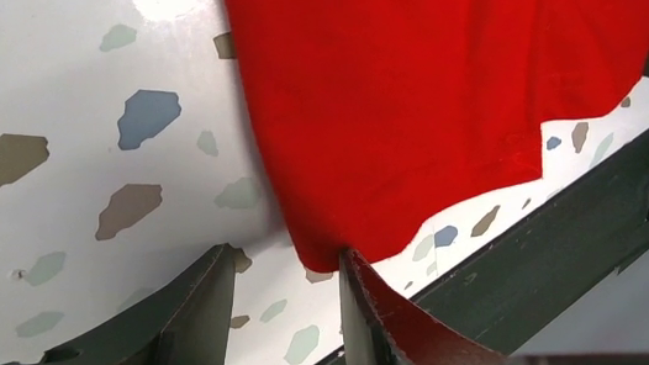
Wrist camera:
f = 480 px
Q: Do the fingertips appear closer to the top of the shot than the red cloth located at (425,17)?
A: No
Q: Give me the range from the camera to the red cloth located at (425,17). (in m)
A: 0.143 meters
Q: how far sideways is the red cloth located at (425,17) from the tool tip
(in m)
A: Right: 0.042 meters
